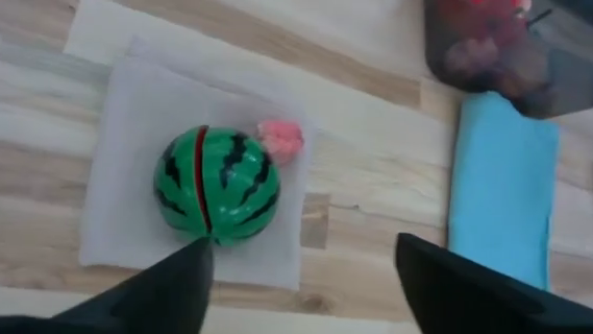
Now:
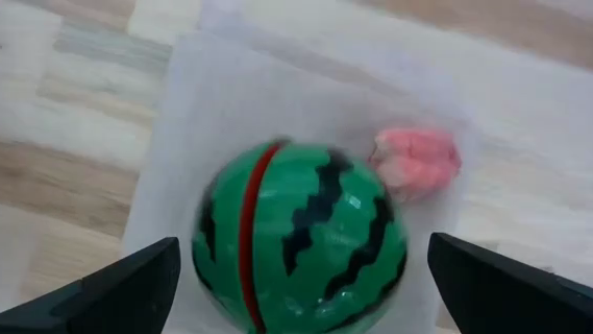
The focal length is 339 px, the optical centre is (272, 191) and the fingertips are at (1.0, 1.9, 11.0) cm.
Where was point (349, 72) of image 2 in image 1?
[236, 87]
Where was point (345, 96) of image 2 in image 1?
[235, 102]
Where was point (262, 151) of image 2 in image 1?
[196, 130]
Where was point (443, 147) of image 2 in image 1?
[294, 131]
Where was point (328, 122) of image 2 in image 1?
[225, 118]
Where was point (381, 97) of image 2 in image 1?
[256, 103]
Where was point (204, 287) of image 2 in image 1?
[167, 210]
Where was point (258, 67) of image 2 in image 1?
[179, 83]
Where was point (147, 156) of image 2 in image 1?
[98, 143]
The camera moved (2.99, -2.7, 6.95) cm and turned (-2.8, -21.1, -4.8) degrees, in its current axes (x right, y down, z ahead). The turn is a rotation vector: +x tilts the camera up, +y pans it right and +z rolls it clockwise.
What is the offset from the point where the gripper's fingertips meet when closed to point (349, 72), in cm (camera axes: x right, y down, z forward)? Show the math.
Match in image 1: (236, 87)
Lens distortion: small, but there's too little parallax to triangulate reliably
Estimated depth ≈ 13.5 cm
Right of the camera = (x - centre x) × depth / focal length = (349 - 272) × 13.5 / 339 = 3.1 cm
Down from the camera = (y - centre y) × depth / focal length = (72 - 191) × 13.5 / 339 = -4.7 cm
Offset = (right, down, depth) - fingertips = (3.1, -4.7, 13.5) - (1.0, 1.9, 11.0) = (2.1, -6.6, 2.5) cm
Between the fingers? no
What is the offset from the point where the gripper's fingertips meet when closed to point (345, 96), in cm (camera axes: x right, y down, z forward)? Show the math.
Match in image 1: (235, 102)
Lens distortion: small
Corrected for the turn = (235, 102) rotated by (2.8, 21.1, 4.8) degrees = (371, 83)
Parallax in x = 371 - 345 = 26 px
Pixels from centre = 371 - 272 = 99 px
Depth = (focal length × move right - pixels from centre × move ahead) / parallax = (339 × 2.99 - 99 × 6.95) / 26 = (1013.61 - 688.05) / 26 = 325.56 / 26 = 12.5 cm
Right of the camera = (x - centre x) × depth / focal length = (345 - 272) × 12.5 / 339 = 2.7 cm
Down from the camera = (y - centre y) × depth / focal length = (96 - 191) × 12.5 / 339 = -3.5 cm
Offset = (right, down, depth) - fingertips = (2.7, -3.5, 12.5) - (1.0, 1.9, 11.0) = (1.7, -5.4, 1.5) cm
Between the fingers? no
